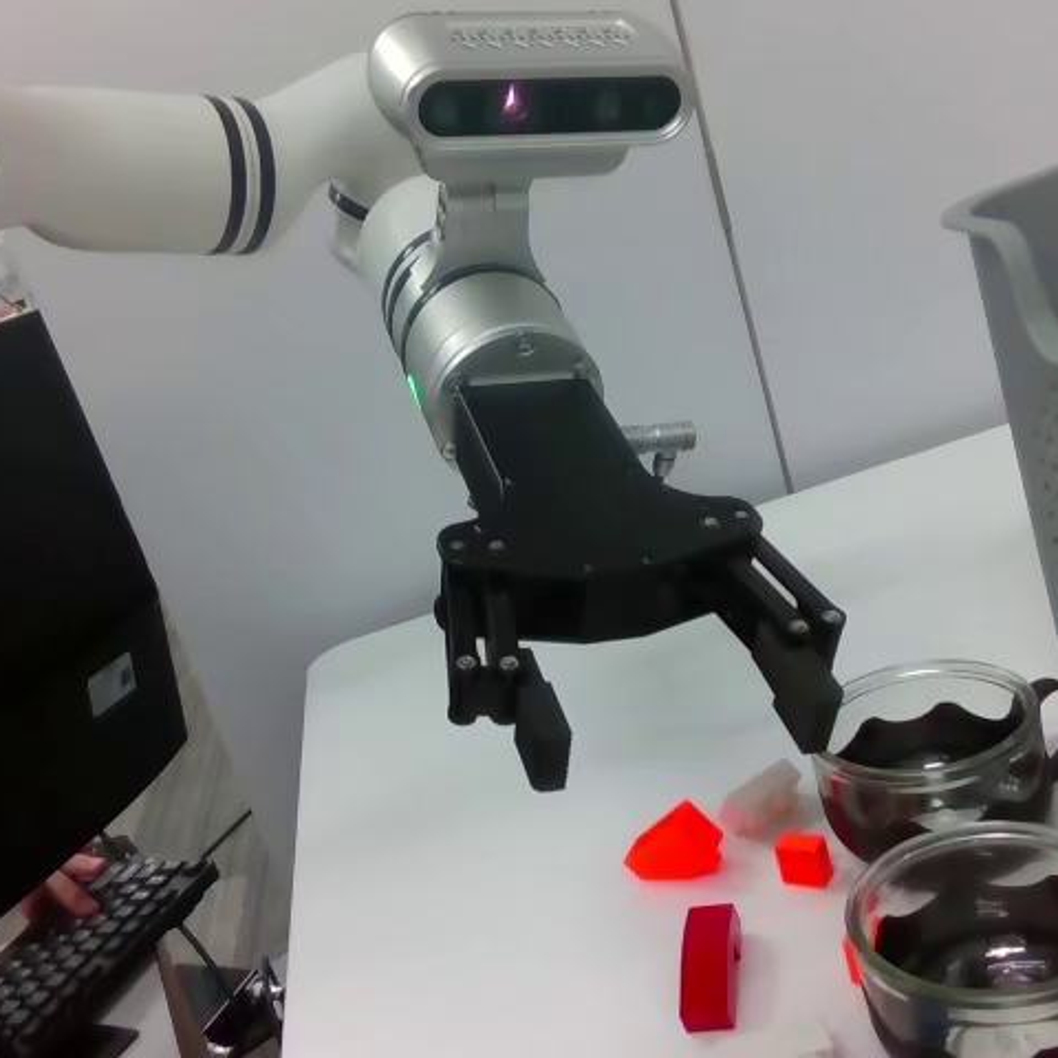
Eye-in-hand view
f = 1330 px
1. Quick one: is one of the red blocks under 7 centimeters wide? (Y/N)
Y.
